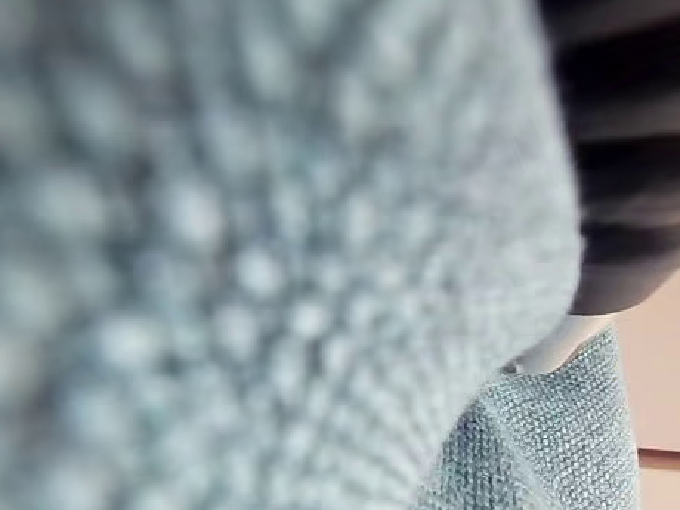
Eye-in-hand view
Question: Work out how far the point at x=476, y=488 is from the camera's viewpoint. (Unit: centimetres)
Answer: 7.2 cm

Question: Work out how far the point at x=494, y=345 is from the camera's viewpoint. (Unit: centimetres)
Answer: 6.1 cm

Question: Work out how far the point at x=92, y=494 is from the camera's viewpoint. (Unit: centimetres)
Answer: 3.4 cm

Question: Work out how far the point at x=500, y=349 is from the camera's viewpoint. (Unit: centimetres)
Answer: 6.3 cm

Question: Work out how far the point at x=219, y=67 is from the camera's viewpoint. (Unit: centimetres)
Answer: 3.8 cm

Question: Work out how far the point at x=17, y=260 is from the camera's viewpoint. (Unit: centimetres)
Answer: 3.5 cm

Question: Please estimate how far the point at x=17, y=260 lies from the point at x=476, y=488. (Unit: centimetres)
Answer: 7.2 cm

